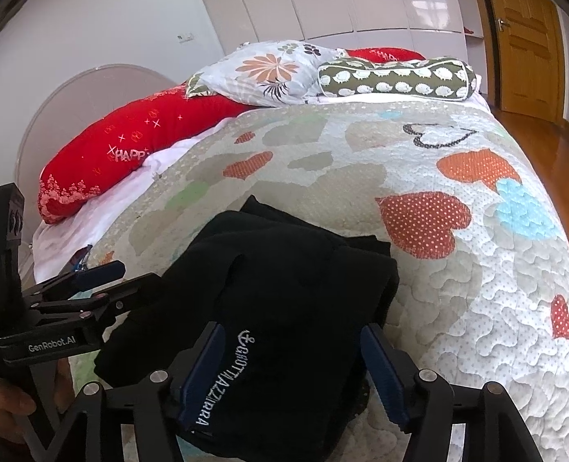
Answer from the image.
(1) Distance from camera to the point at [397, 229]: does it exceed 30 cm? (Y/N)
Solution: N
(2) So how far away from us is the point at [115, 240] in this picture?
Solution: roughly 39.7 cm
(3) Out of the point at [216, 391] and the point at [89, 207], which one is the farther away?
Solution: the point at [89, 207]
(4) 80 cm: is the point at [206, 220] farther than that from the camera? (Y/N)
Solution: N
(5) Quick check: how far is the point at [340, 298] from the point at [183, 226]?
Solution: roughly 27.0 cm
(6) So how far away from us is the point at [183, 226] in this picture?
Solution: roughly 33.5 cm
(7) Kindly provide the distance between the point at [216, 391] and the point at [115, 240].
Solution: roughly 40.9 cm
(8) The point at [340, 298] — depth?
Solution: roughly 13.3 cm
